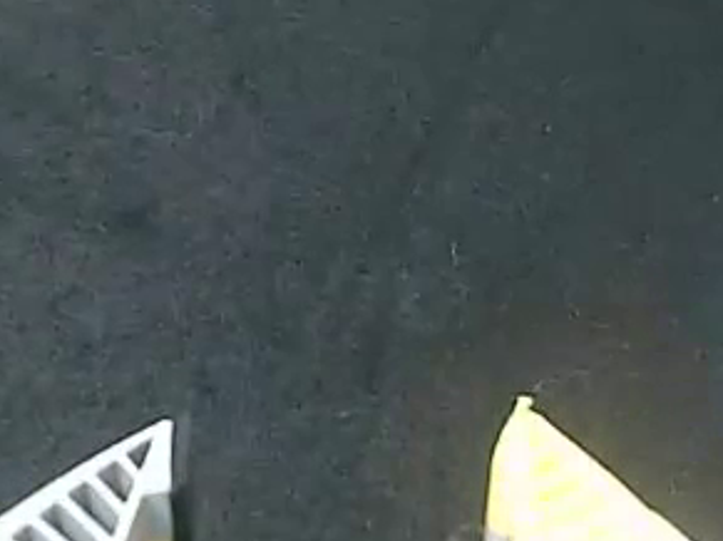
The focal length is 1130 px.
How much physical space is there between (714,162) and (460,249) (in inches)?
3.01

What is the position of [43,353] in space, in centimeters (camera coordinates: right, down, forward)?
(-6.7, 1.8, 23.4)

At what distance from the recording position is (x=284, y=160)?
277 millimetres

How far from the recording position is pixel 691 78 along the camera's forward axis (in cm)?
31.8

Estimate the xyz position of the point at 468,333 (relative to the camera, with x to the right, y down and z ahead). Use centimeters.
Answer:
(2.4, 1.4, 25.7)

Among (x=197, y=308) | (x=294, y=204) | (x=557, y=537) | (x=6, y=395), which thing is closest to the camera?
(x=557, y=537)

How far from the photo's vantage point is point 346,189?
0.275 m

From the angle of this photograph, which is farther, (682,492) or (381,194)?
(381,194)

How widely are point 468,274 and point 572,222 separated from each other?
3.3 centimetres

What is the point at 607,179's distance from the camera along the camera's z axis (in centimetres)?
29.1

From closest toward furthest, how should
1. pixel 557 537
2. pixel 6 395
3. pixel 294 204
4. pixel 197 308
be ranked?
1. pixel 557 537
2. pixel 6 395
3. pixel 197 308
4. pixel 294 204

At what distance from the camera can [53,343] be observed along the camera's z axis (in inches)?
9.29

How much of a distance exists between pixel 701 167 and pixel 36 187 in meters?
0.167

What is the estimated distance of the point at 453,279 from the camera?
264 mm

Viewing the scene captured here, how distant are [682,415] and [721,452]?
0.035ft

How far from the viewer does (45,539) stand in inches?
4.03

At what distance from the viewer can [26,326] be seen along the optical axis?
9.34 inches

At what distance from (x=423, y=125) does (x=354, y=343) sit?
0.229 ft

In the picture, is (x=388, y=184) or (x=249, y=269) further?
(x=388, y=184)

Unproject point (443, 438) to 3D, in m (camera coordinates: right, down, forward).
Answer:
(0.017, 0.035, 0.240)

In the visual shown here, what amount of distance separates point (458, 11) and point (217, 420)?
0.146 m

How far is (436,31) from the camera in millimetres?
312
